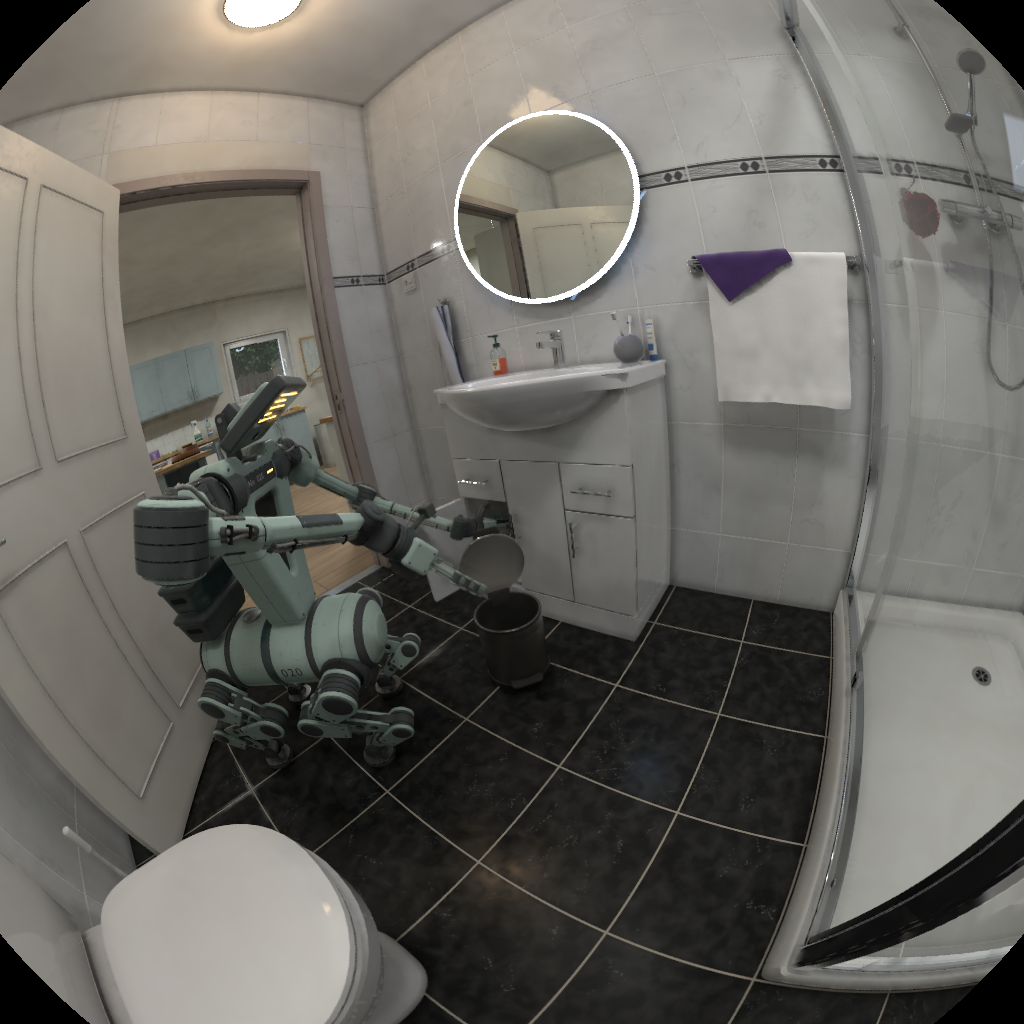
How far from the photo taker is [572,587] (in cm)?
130.4

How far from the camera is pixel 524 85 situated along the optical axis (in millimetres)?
904

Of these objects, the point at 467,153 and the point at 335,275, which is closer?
the point at 467,153

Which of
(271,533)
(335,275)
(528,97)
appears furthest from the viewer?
(335,275)

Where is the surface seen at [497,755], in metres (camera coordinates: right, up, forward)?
(-0.038, -0.633, 0.907)

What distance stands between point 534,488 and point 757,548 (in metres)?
0.804

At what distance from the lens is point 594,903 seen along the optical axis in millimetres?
500

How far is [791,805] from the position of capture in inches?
22.20

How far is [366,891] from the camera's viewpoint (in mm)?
549

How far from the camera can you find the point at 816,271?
69.2 cm

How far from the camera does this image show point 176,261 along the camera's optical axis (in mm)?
2174

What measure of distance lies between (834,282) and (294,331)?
229.65 inches

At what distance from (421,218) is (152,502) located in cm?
179.4

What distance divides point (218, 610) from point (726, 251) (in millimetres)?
1719

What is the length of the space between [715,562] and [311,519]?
1321 mm

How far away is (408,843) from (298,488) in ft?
14.232

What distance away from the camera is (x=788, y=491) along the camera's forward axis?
1.064 metres

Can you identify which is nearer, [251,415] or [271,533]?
[271,533]

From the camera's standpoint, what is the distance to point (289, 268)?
363.9cm

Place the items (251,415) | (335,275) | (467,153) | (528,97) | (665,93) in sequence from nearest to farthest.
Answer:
(251,415), (665,93), (528,97), (467,153), (335,275)

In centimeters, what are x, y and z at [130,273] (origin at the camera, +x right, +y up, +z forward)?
(-331.8, 207.4, 187.1)

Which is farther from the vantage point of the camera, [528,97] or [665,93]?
[528,97]

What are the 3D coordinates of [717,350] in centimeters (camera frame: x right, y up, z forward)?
(58.3, 45.8, 96.8)
